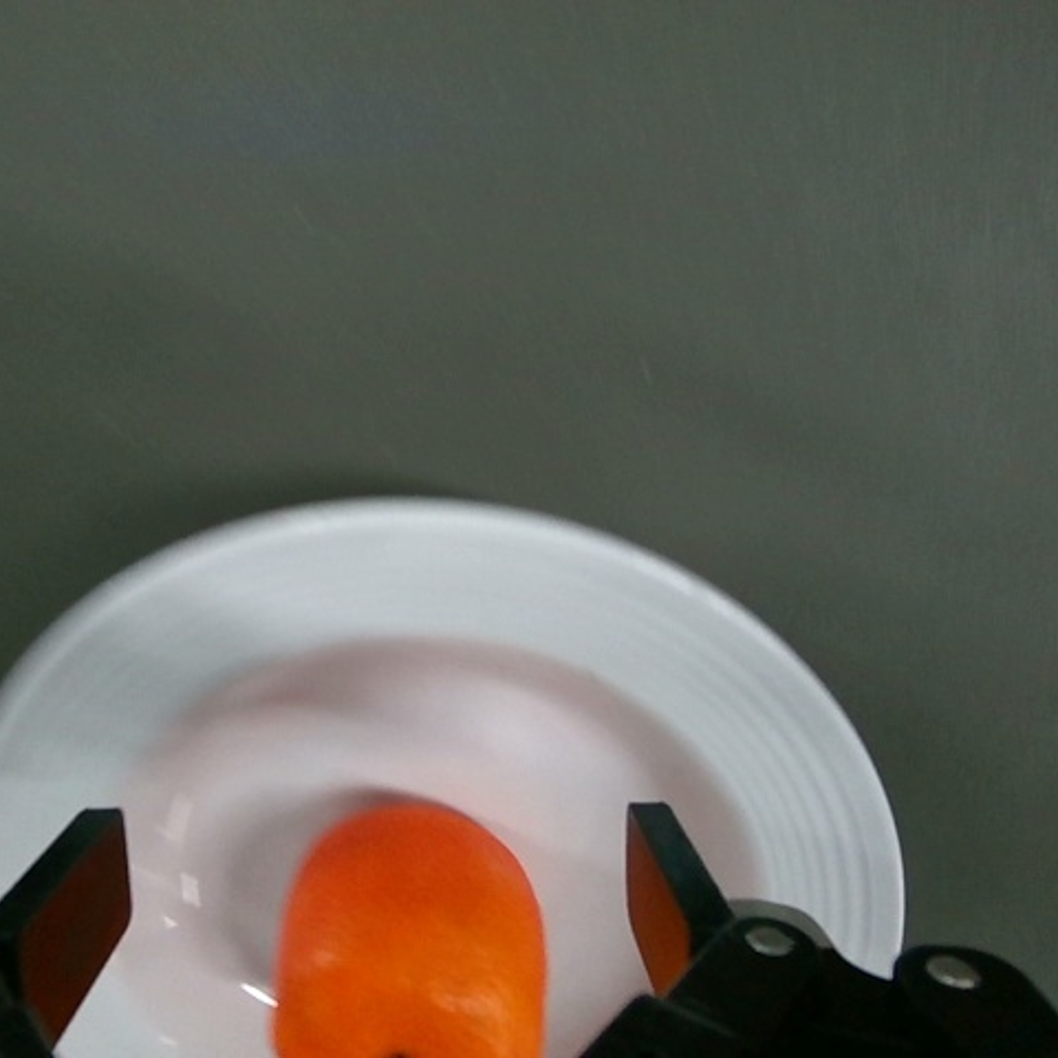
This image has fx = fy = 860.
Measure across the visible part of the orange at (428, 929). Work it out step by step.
Actual span ≈ 5.7 cm
Edges: (281, 929), (543, 929)
Apparent span = 543 − 281 = 262 px
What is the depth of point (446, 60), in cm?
17.1
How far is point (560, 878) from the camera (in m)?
0.216
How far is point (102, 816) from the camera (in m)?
0.143
